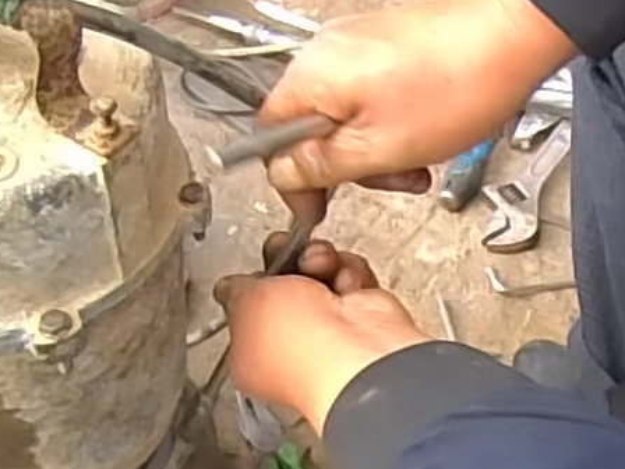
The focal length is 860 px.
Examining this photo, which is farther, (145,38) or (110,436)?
(110,436)

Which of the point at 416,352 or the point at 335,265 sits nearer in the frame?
the point at 416,352

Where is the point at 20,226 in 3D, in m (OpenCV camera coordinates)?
(-0.106, -0.003, 0.313)

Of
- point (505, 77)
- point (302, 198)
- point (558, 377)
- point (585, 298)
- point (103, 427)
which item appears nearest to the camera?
point (505, 77)

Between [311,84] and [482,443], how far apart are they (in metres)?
0.15

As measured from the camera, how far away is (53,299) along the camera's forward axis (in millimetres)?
346

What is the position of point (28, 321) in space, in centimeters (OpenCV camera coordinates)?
(-11.2, 3.4, 34.4)

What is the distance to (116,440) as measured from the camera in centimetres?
45.3

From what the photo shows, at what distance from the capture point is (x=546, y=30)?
31.6 cm

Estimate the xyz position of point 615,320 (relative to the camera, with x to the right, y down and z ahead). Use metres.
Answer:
(0.206, 0.058, 0.584)

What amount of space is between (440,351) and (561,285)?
49.0 cm

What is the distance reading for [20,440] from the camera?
41.5cm

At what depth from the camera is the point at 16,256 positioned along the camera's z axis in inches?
12.71

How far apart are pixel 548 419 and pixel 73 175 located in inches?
7.45

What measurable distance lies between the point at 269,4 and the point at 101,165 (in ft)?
2.60

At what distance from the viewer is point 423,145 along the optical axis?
337mm

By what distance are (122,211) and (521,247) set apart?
575 millimetres

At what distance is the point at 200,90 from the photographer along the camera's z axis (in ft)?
3.10

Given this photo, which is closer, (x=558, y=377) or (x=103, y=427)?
(x=103, y=427)

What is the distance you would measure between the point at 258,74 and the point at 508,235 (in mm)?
355

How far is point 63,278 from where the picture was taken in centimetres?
34.3

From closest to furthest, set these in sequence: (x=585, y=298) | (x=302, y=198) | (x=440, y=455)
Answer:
(x=440, y=455), (x=302, y=198), (x=585, y=298)

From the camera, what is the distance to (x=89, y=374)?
395 mm
